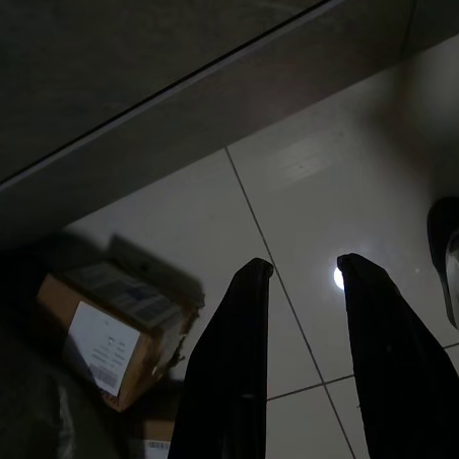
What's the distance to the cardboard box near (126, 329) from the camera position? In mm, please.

The camera is 567 mm from the cardboard box near (126, 329).

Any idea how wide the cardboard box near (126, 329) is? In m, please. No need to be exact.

It measures about 0.16 m.

